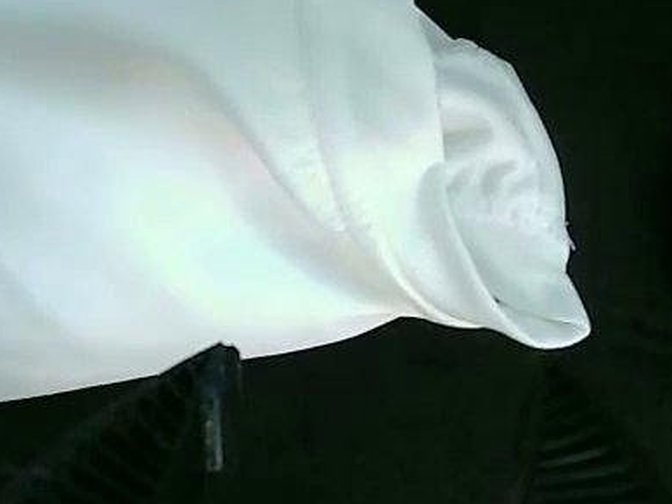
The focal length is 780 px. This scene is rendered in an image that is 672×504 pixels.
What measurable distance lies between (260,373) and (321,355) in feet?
0.058

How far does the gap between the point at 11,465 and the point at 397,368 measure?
0.113 meters

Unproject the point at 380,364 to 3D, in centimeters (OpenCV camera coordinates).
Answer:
(1.2, 3.1, 21.7)

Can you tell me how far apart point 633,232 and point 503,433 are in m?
0.066

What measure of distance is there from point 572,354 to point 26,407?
152 mm

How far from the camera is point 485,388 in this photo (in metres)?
0.221

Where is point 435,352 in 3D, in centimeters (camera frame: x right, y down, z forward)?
(2.7, 2.8, 21.7)

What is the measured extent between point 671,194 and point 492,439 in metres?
0.082

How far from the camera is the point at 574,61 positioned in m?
0.203

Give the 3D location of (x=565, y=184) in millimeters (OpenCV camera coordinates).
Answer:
(60, -18, 210)

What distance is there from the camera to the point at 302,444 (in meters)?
0.222

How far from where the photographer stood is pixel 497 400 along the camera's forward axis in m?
0.222

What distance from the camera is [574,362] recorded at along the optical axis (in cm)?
22.1

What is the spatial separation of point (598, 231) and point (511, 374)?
0.149 ft

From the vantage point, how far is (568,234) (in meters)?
0.214

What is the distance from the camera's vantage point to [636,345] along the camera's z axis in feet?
0.728

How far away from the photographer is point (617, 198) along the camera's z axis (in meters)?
0.212

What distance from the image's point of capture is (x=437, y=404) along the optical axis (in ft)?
0.726
